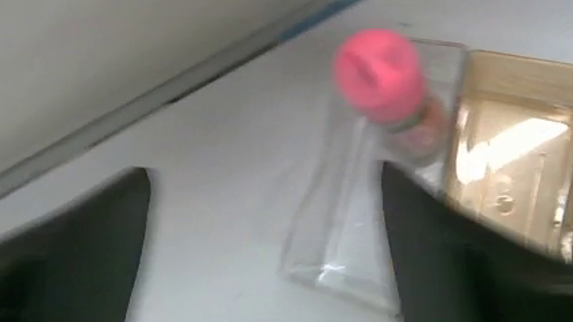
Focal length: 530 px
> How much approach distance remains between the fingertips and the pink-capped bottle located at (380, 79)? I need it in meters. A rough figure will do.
roughly 0.09 m
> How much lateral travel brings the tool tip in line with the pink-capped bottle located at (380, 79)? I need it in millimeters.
right by 52 mm
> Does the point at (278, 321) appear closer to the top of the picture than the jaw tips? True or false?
false
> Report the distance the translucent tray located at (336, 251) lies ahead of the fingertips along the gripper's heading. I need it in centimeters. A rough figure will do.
roughly 8 cm
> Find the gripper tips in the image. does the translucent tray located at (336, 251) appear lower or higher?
lower
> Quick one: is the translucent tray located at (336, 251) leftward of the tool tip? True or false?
false
